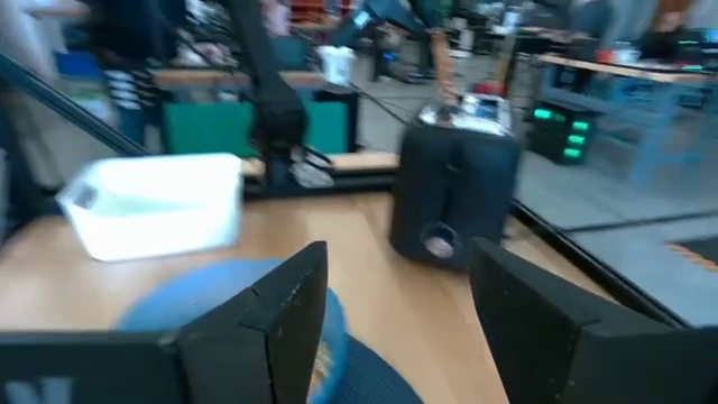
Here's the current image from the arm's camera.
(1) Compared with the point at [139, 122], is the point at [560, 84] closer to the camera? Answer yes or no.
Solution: no
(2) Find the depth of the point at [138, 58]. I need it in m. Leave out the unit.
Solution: 1.86
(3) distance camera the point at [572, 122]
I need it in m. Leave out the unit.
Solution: 3.18
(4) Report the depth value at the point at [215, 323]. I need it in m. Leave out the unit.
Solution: 0.06
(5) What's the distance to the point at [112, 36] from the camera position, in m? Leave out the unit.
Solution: 1.80
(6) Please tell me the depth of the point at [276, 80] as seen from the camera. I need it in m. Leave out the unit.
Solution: 0.56
